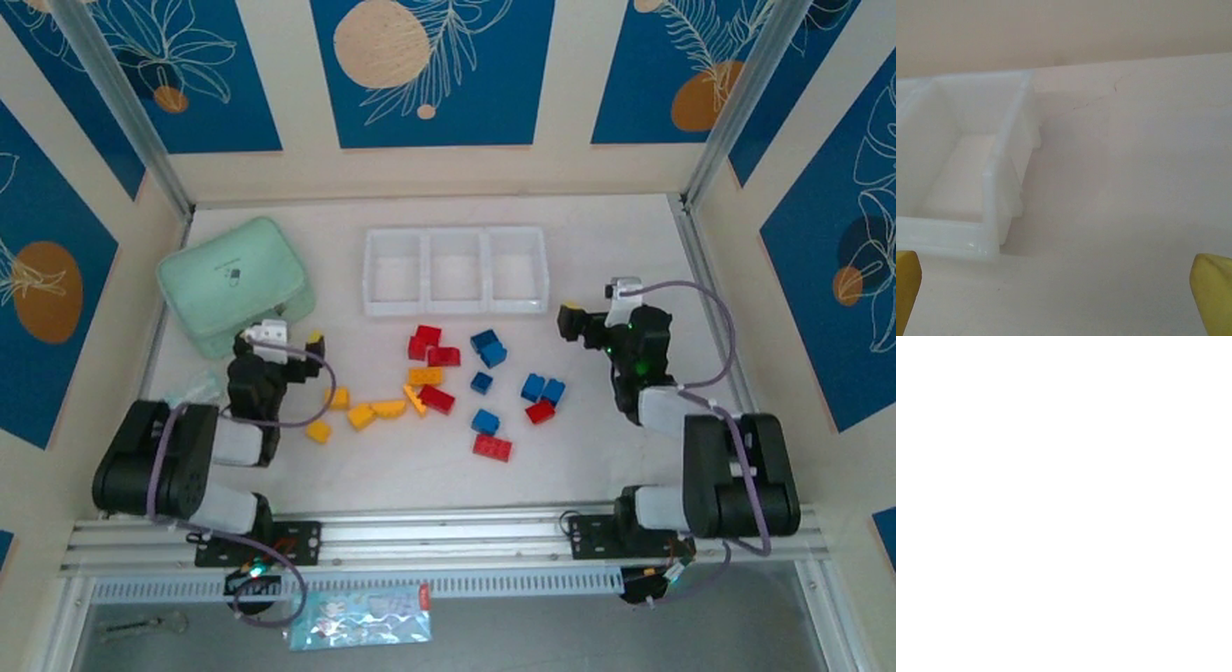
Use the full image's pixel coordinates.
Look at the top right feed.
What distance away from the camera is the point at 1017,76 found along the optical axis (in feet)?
0.890

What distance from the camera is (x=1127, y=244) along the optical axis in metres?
0.219

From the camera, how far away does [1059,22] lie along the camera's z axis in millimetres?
409

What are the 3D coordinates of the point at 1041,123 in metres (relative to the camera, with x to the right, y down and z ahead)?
(-0.027, -0.055, 0.339)

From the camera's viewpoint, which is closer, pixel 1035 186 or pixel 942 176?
pixel 1035 186

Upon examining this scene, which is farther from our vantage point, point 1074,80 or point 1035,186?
point 1074,80

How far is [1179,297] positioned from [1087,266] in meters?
0.065

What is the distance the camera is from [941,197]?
276 millimetres

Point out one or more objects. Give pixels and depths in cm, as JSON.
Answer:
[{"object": "outer end wall", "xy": [1029, 140], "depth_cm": 28.2}]

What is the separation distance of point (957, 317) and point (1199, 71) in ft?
1.285

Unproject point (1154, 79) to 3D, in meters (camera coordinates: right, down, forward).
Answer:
(0.121, -0.119, 0.373)

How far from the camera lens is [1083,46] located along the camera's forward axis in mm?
431

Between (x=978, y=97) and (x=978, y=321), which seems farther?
(x=978, y=97)

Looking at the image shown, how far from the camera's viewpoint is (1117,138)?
30.4 centimetres

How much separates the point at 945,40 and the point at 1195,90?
0.395 metres

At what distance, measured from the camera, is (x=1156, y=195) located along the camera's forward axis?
0.247 meters

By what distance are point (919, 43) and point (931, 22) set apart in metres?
0.051

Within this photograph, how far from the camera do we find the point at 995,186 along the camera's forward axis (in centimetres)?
18.7
